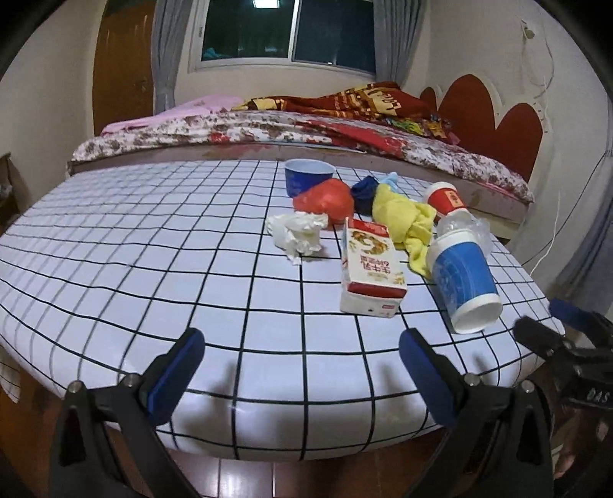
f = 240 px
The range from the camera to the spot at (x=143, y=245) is 236 millimeters.
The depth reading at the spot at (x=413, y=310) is 198 millimeters.
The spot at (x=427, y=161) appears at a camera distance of 581 millimeters.
